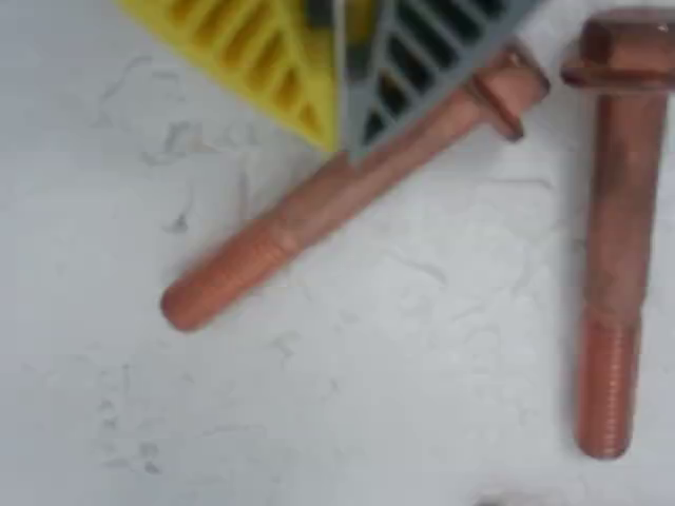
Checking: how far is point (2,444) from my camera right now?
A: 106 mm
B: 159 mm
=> B
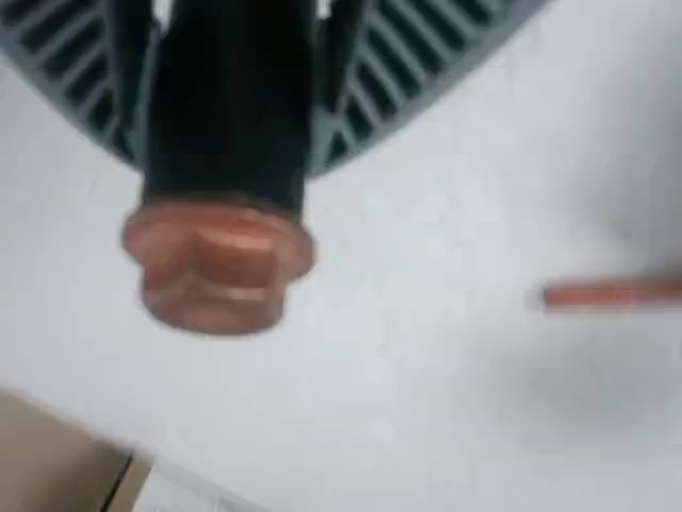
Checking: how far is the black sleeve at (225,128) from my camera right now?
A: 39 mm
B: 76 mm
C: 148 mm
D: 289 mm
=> B
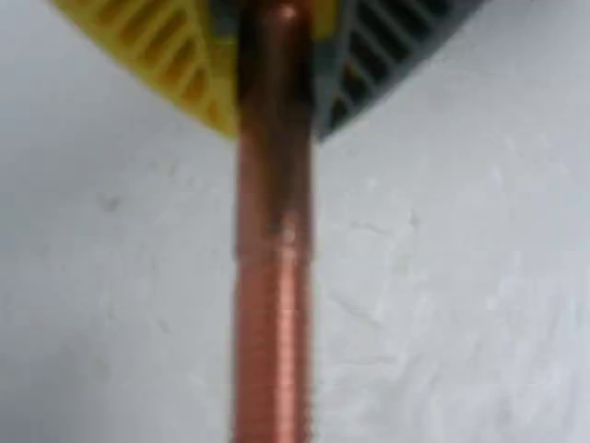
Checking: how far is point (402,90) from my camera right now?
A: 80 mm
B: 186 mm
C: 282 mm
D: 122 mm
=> B
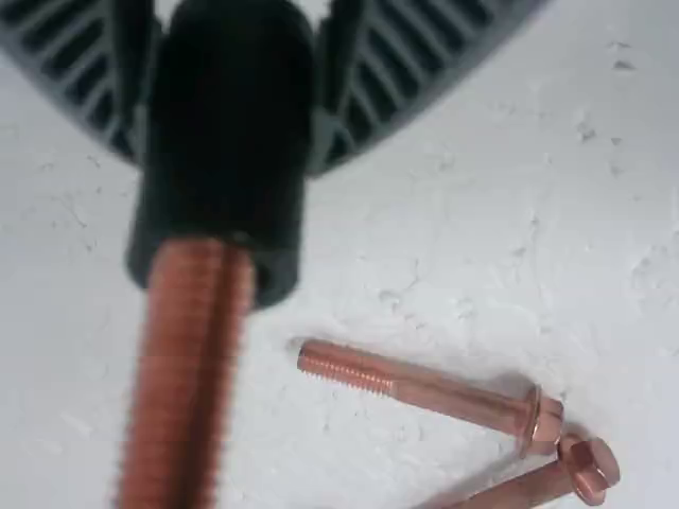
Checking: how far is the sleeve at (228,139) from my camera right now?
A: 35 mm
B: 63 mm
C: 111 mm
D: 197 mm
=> B
